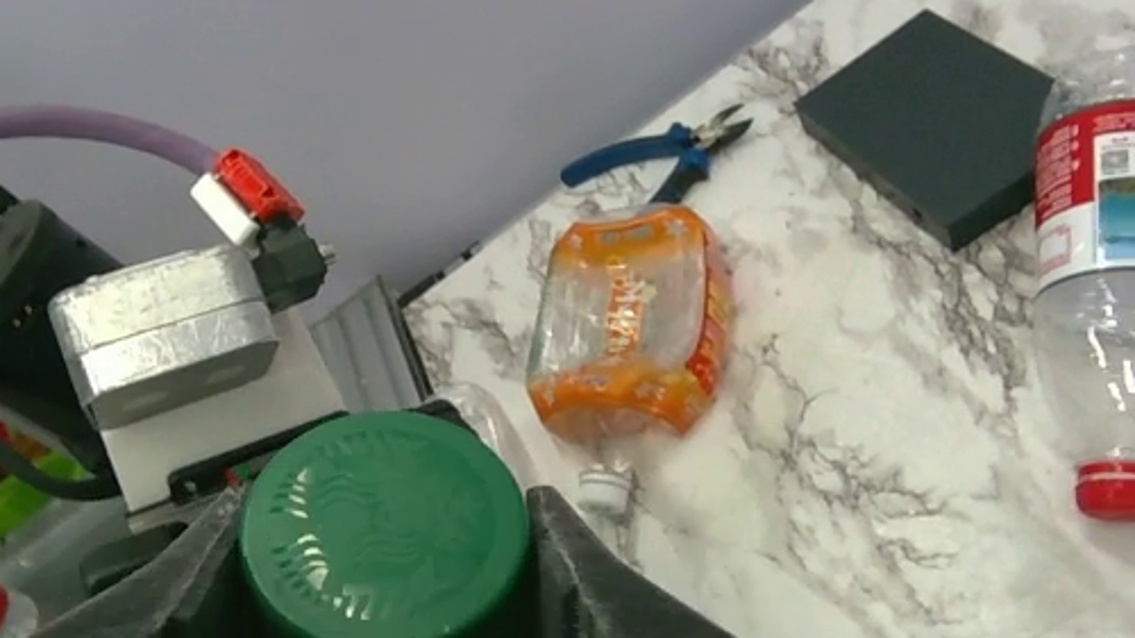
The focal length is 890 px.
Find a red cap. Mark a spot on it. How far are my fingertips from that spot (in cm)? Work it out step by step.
Where the fingertips would meet: at (405, 507), depth ≈ 14.9 cm
Red cap: at (1117, 491), depth ≈ 36.7 cm
Ahead = object depth − fingertip depth = 36.7 − 14.9 = 21.8 cm
Right of the fingertips ≈ 28.9 cm
Down from the fingertips ≈ 2.3 cm
Straight-line distance = √(ahead² + right² + down²) = √(21.8² + 28.9² + 2.3²) = 36.3 cm
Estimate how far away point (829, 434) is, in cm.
49.1
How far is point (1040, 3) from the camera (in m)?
0.557
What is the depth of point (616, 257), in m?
0.576
